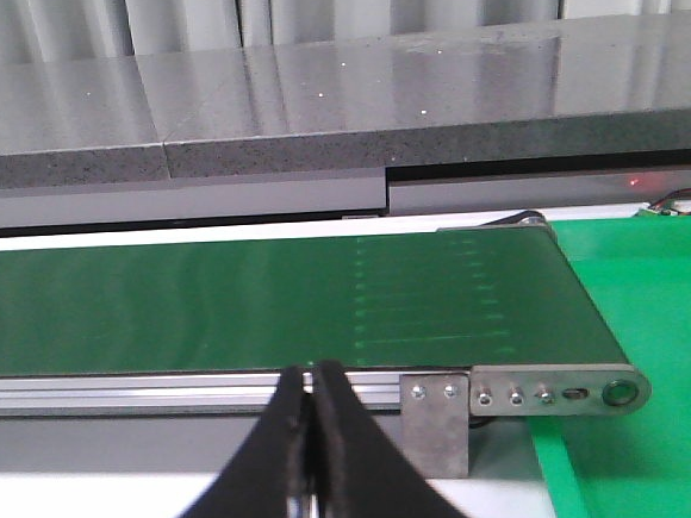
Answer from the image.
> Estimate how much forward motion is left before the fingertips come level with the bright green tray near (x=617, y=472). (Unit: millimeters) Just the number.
150
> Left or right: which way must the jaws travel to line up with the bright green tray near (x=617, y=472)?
right
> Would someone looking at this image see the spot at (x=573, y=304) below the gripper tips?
no
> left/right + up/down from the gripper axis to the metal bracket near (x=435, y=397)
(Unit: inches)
right by 2.4, then down by 4.0
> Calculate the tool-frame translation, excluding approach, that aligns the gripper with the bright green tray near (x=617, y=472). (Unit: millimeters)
right by 157, then down by 145
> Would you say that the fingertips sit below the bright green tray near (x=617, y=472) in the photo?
no
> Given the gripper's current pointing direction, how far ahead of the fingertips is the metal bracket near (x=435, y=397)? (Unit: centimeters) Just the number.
15.2
